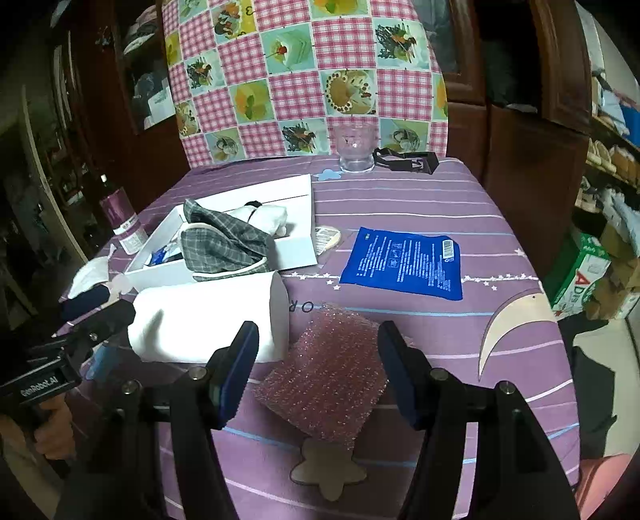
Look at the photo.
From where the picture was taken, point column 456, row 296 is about 21.0 cm away.
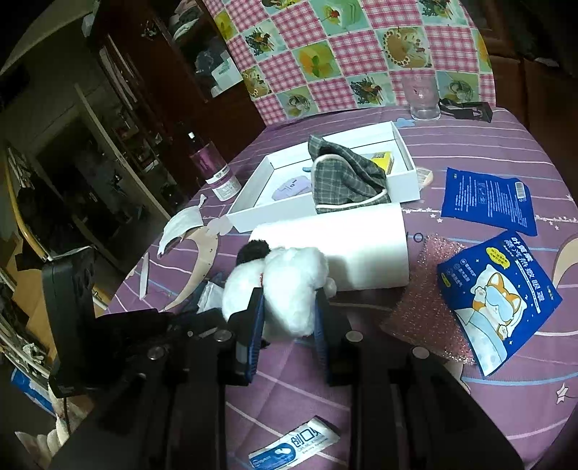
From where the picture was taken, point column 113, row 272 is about 191.0 cm away.
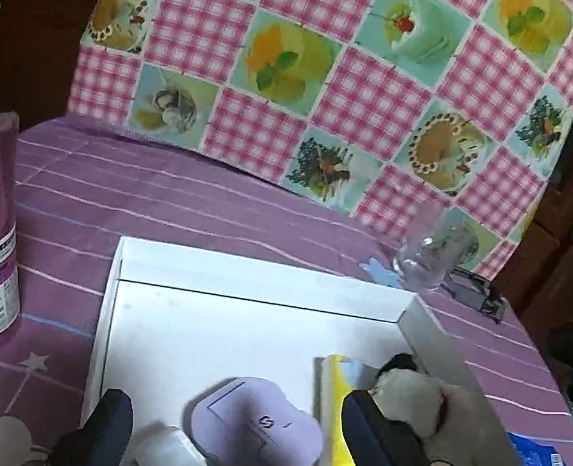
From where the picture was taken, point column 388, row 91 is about 45.8 cm away.
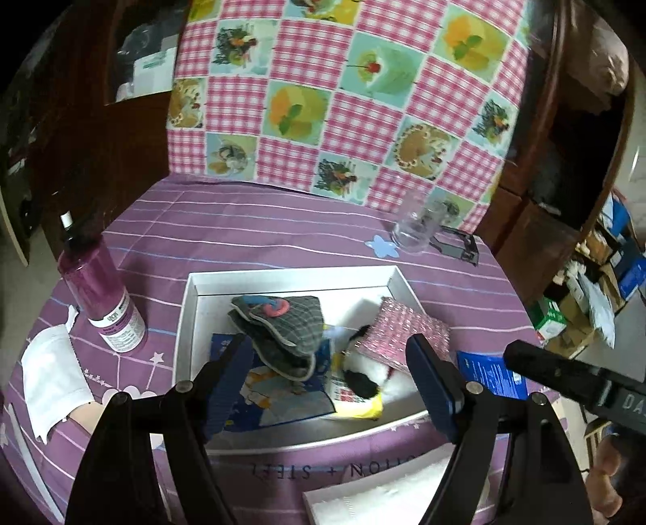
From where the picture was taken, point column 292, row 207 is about 47.5 cm away.
